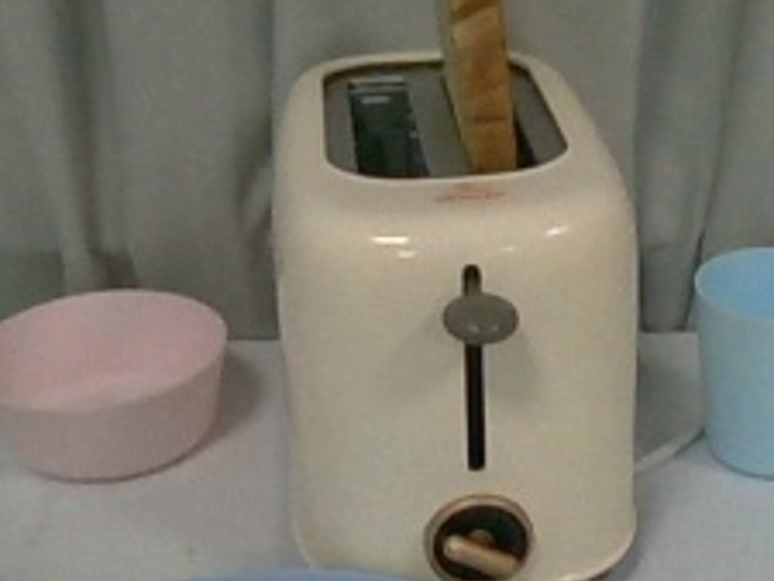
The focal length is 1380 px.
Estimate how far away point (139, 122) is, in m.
0.629
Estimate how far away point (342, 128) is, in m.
0.536
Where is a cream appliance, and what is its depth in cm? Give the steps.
Pixel: (455, 300)
Edge pixels: (280, 324), (634, 324)
Size in pixels = 634 - 280 = 354 px
Real size ≈ 12.3 cm
Depth = focal length · real size / size in pixels = 1380 · 12.3 / 354 = 47.9 cm
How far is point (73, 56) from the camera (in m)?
0.616
